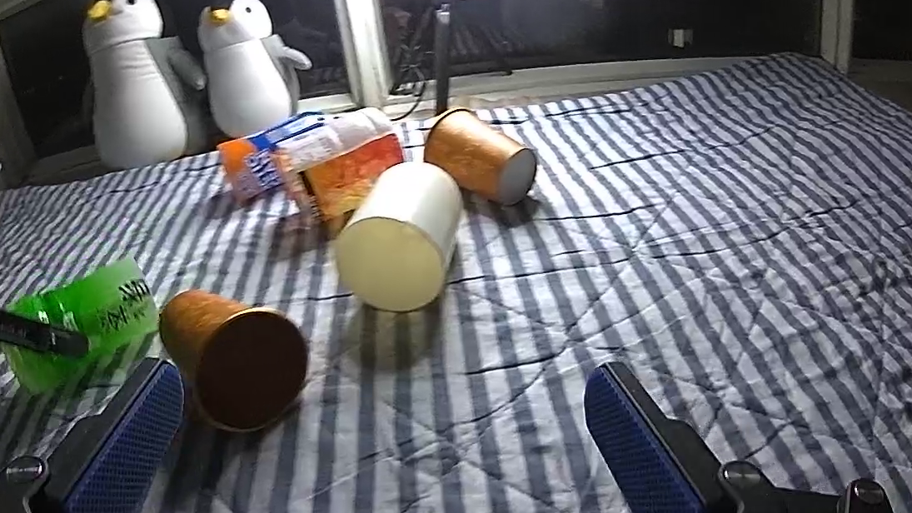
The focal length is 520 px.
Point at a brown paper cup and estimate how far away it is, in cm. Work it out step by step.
Position in the image: (478, 154)
Edges: (431, 126), (529, 189)
Size in pixels = √((529 − 431)² + (189 − 126)²) = 117 px
Real size ≈ 10.5 cm
Depth = focal length × real size / size in pixels = 520 × 10.5 / 117 = 46.7 cm
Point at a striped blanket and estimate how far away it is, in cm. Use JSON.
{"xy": [806, 271], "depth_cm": 29.0}
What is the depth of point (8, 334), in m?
0.225
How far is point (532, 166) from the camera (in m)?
0.442
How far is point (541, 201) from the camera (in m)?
0.447
